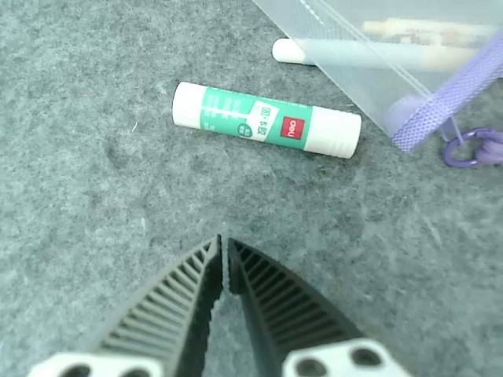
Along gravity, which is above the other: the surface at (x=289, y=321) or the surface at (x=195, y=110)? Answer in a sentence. The surface at (x=289, y=321) is higher.
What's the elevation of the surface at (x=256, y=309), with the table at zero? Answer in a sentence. Its height is 5.2 cm.
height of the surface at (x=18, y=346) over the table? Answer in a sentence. Its height is 0.0 cm.
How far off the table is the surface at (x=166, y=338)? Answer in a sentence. It's 6.4 cm up.
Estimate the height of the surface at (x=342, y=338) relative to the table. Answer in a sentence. Its height is 6.5 cm.
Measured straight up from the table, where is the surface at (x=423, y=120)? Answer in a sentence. Its height is 3.2 cm.
